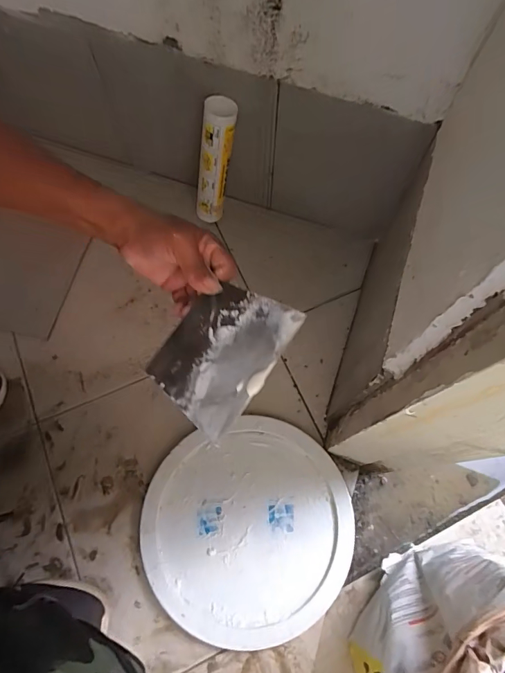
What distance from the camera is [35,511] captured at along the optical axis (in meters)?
0.624

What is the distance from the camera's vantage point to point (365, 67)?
52.1cm

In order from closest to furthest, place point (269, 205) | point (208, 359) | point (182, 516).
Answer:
1. point (208, 359)
2. point (182, 516)
3. point (269, 205)

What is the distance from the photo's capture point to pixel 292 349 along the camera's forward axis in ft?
2.335

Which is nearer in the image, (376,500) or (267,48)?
(267,48)

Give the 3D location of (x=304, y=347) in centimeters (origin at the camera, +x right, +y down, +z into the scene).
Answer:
(9.2, 2.1, 71.1)

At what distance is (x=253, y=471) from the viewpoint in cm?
62.2

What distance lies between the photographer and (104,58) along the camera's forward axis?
664mm

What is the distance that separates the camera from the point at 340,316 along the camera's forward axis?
2.413 feet

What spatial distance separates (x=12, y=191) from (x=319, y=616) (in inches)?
24.63

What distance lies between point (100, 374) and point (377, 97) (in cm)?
59.5

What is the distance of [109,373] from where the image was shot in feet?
2.285

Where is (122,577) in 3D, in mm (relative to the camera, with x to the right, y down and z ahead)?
(-187, 347, 587)

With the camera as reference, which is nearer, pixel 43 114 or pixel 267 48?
pixel 267 48

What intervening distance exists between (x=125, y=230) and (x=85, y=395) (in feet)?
1.228

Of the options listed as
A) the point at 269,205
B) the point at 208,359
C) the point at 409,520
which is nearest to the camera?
the point at 208,359

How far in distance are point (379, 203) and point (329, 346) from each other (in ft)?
0.904

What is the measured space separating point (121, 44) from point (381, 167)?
0.443 m

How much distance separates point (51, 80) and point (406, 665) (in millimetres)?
1023

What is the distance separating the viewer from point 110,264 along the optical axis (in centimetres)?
80.4

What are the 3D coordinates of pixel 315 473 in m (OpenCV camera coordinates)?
(0.097, 0.210, 0.617)

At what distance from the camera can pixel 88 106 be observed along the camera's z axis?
78.6 cm

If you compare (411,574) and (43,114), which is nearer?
(411,574)
